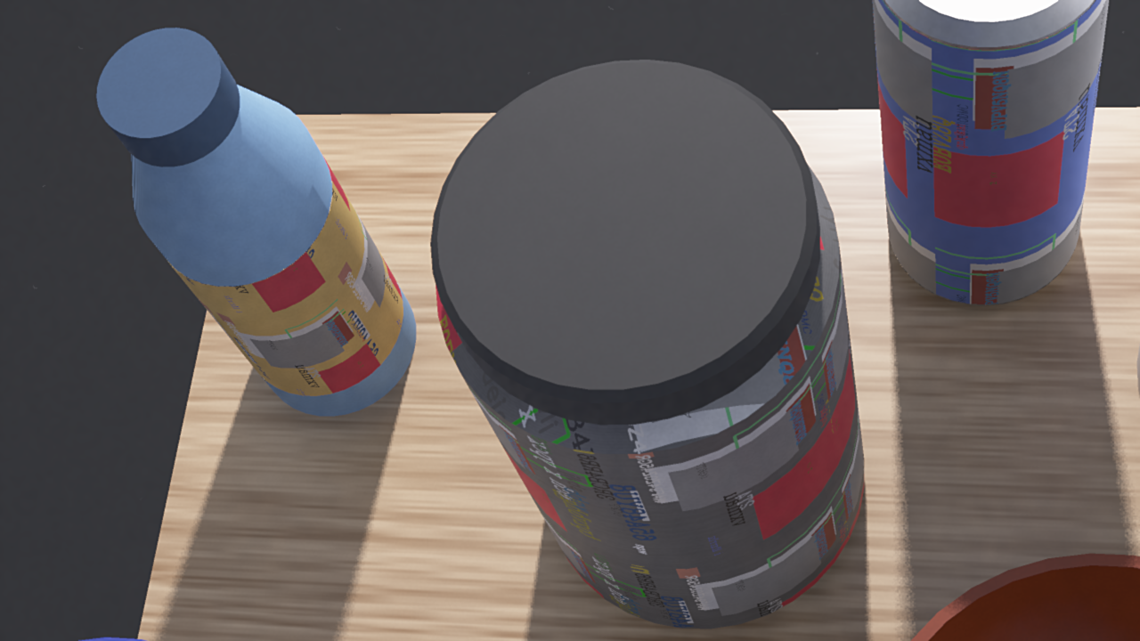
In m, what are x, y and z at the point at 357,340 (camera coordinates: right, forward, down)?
(-0.058, 0.506, 0.006)

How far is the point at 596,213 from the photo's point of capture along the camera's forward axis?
37.6cm

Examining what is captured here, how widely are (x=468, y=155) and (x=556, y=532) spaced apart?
11.6 cm

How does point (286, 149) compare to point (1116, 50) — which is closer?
point (286, 149)

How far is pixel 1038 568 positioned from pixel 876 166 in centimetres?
14.3

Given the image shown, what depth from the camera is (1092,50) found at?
417 millimetres

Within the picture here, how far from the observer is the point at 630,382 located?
0.358 metres

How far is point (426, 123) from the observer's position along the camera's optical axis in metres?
0.575

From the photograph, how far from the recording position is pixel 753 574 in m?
0.450

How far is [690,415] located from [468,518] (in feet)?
0.516

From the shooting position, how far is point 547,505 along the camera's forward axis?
0.433 meters

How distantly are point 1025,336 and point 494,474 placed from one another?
0.152m

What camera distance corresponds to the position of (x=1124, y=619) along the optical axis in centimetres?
45.0

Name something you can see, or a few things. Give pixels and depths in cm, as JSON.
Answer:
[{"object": "jar", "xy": [658, 336], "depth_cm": 36.1}]

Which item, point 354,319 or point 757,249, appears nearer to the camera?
point 757,249

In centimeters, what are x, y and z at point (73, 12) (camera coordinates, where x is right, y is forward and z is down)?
(-44.0, 163.2, -27.4)

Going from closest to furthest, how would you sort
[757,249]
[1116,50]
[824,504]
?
[757,249], [824,504], [1116,50]

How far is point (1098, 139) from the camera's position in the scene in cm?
52.9
